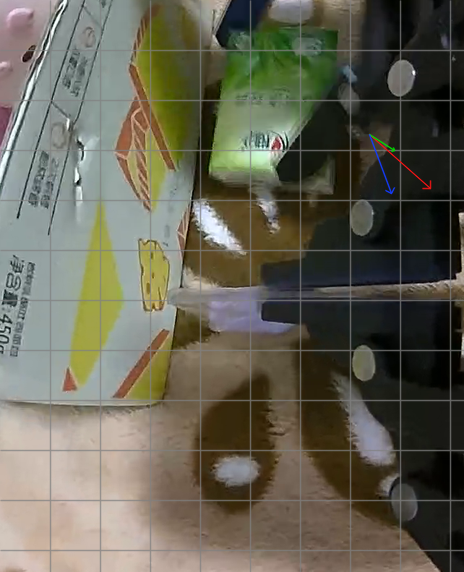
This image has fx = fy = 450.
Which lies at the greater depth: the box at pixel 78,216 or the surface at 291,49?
the surface at 291,49
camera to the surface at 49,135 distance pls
0.11 metres
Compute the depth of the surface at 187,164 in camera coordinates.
0.20 metres
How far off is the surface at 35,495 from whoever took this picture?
0.20 metres
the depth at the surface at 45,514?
0.20 metres
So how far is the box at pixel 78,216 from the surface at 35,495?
0.16 metres
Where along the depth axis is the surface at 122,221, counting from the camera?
0.15 metres
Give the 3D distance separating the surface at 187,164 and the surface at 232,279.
0.06 metres
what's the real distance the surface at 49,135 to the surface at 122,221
0.04 metres
